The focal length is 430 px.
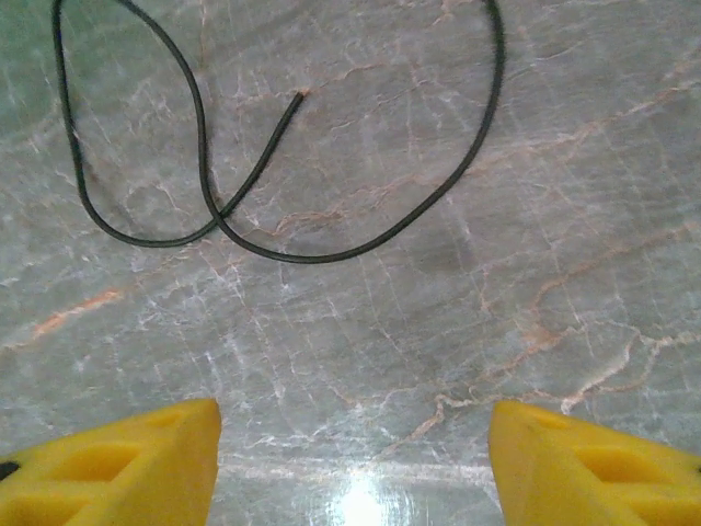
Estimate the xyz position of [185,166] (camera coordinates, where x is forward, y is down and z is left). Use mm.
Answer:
(193, -42, 77)

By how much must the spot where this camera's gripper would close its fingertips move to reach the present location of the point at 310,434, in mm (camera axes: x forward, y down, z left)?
(90, 40, 19)

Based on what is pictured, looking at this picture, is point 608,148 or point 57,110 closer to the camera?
point 608,148

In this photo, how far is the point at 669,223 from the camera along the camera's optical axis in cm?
15.8

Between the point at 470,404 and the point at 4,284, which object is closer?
the point at 470,404

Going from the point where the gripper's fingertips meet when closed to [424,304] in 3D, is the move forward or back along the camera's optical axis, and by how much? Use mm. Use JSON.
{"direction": "forward", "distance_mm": 81}

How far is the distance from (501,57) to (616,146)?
0.06 meters

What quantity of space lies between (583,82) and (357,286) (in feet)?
0.39

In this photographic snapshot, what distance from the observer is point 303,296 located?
183mm

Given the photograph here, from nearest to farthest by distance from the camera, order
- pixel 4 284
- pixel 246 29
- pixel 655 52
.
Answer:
pixel 655 52
pixel 246 29
pixel 4 284

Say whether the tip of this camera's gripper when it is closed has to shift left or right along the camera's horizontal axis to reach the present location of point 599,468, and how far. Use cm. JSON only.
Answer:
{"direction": "right", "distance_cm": 4.1}

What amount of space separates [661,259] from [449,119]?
0.10m

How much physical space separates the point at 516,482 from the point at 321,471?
12.2cm

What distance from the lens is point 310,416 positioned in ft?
0.60

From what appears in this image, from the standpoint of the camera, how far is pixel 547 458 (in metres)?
0.07

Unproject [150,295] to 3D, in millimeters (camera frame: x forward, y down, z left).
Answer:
(196, 17, 94)

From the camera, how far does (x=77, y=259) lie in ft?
0.67

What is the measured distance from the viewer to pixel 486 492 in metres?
0.17

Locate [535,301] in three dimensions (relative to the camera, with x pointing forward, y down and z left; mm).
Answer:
(167, 17, -70)

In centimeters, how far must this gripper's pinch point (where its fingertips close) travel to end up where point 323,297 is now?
9.2

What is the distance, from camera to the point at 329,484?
0.595 feet

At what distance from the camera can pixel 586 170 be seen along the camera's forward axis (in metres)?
0.16

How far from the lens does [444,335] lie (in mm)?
173

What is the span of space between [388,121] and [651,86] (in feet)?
0.33

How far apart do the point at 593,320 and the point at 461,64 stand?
0.11 meters

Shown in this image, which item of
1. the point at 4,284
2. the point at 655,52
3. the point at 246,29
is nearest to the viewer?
the point at 655,52
